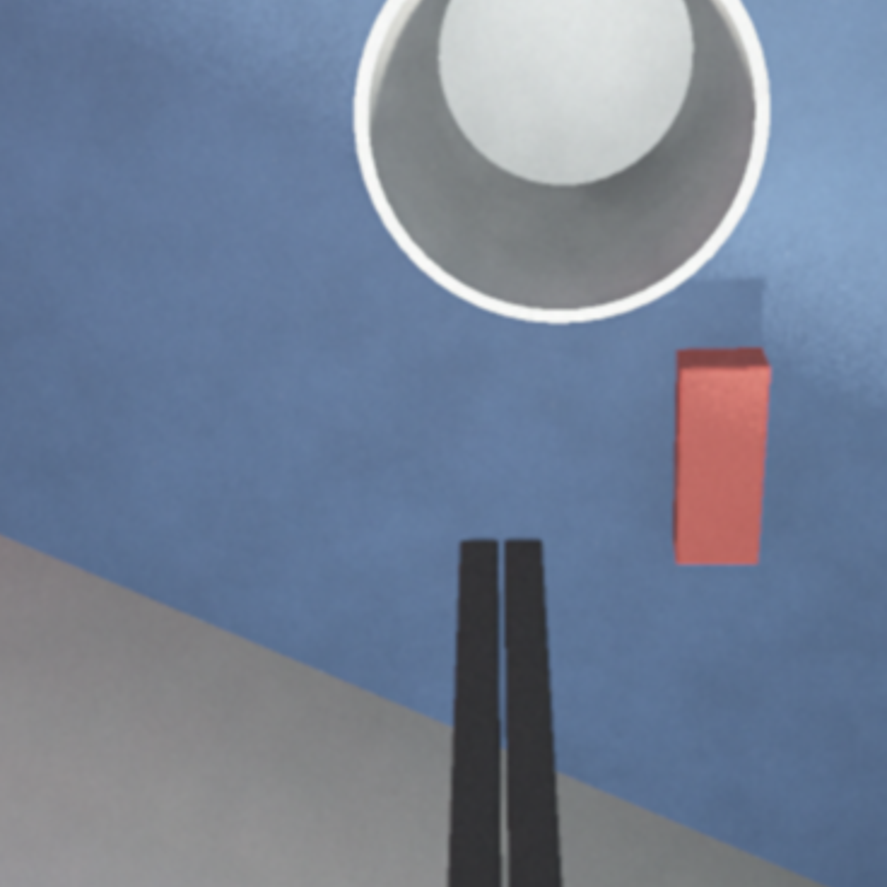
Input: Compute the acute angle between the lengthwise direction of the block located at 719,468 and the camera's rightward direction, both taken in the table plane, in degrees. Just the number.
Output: 85
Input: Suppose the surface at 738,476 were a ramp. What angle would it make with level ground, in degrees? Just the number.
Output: 0
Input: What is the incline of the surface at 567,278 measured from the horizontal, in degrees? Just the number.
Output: 90
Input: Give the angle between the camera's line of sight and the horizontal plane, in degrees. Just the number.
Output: 60
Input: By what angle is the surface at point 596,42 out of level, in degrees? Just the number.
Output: 0
